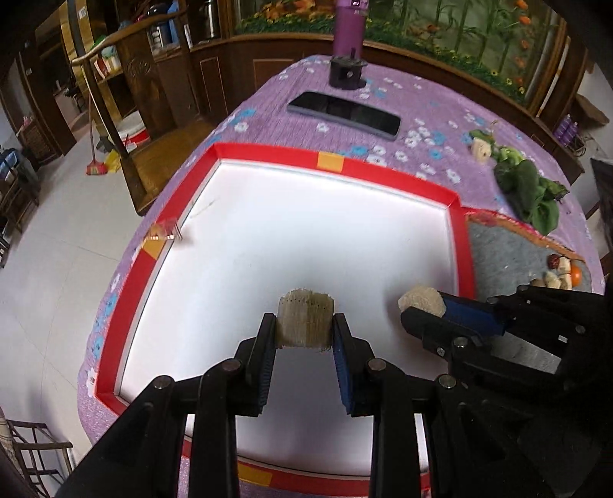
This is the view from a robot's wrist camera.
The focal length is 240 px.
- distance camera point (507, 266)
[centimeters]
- Roughly 18.5 centimeters
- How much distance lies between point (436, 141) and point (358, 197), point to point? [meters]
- Roughly 0.208 meters
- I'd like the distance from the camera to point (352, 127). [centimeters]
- Roughly 28.1 centimeters
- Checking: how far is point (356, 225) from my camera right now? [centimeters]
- Roughly 20.0 centimeters
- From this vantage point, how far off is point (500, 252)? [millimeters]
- Roughly 190 millimeters
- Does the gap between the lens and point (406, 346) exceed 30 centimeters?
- No
